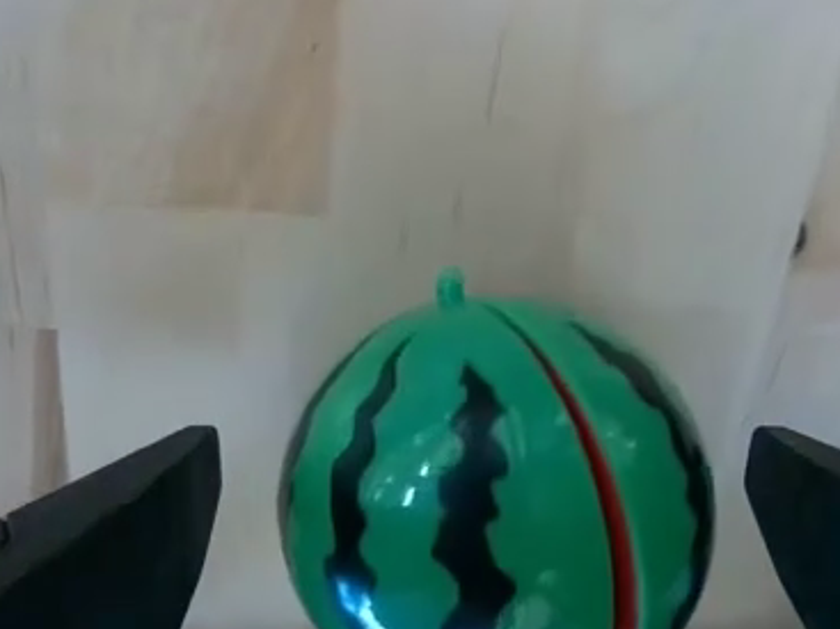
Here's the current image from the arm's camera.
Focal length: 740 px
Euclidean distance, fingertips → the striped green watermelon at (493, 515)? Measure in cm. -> roughly 1.8 cm
